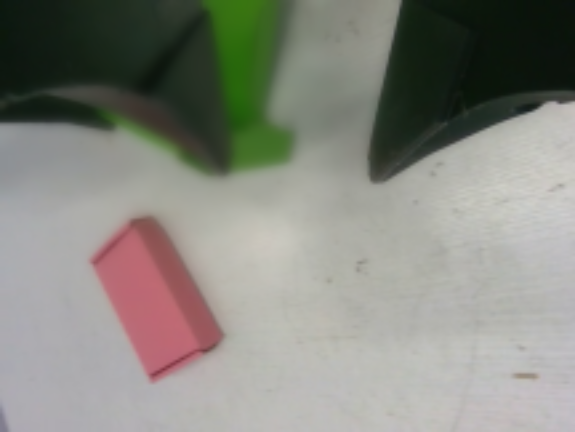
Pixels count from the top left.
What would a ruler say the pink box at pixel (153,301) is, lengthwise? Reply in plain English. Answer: My estimate is 13 cm.
